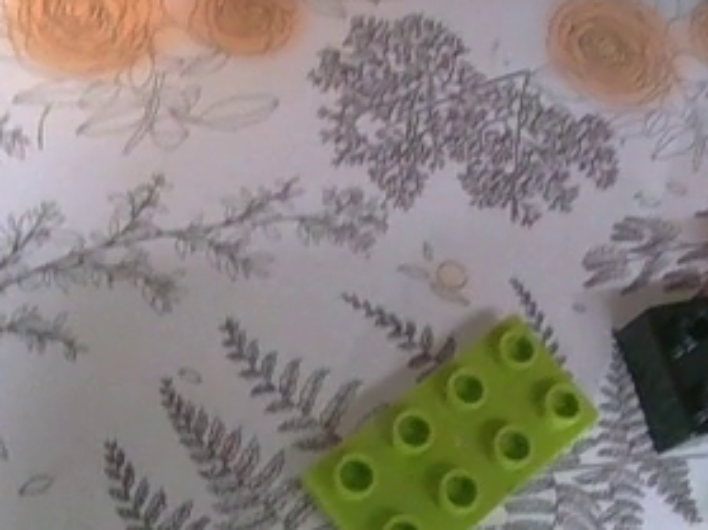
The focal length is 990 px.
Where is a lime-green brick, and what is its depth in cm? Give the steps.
Position in the image: (452, 452)
Endpoints: (403, 396), (497, 506)
Span in the image = √((497 − 403)² + (506 − 396)²) = 145 px
Actual span ≈ 3.1 cm
Depth = focal length × actual span ÷ span in the image = 990 × 3.1 ÷ 145 = 21.2 cm
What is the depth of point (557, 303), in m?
0.249
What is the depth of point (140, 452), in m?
0.212
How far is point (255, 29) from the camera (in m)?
0.264
